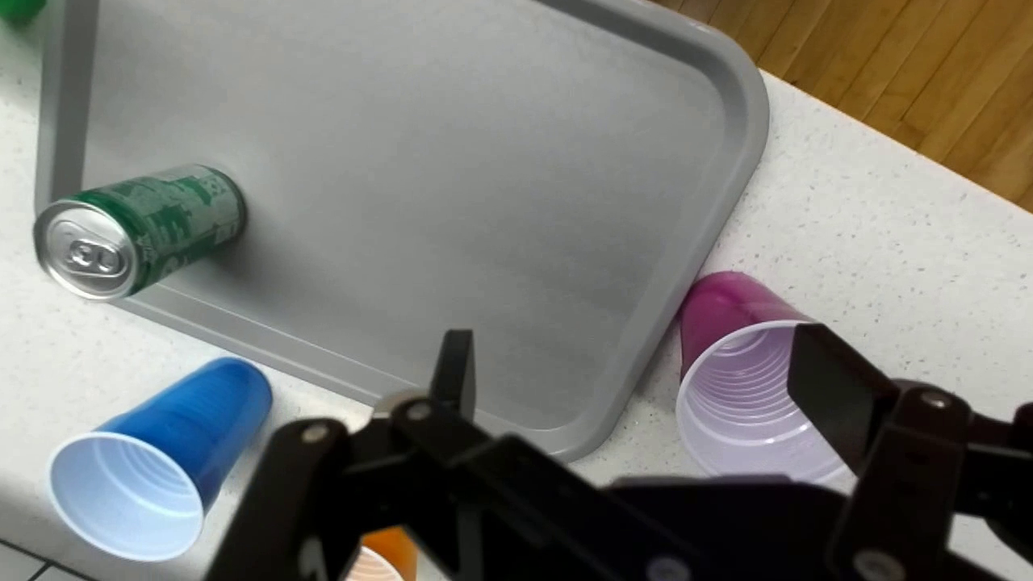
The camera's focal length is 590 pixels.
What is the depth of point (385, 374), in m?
0.423
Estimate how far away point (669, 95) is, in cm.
33.6
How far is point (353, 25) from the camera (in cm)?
34.2
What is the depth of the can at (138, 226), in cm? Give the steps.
Actual span ≈ 5.7 cm
Edge pixels: (127, 179), (153, 283)
Apparent span = √((153 − 127)² + (283 − 179)²) = 107 px
Depth = focal length × actual span / apparent span = 590 × 5.7 / 107 = 31.4 cm
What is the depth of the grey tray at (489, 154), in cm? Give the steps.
Actual span ≈ 41.5 cm
Edge pixels: (44, 71), (704, 259)
Apparent span = √((704 − 44)² + (259 − 71)²) = 686 px
Depth = focal length × actual span / apparent span = 590 × 41.5 / 686 = 35.7 cm
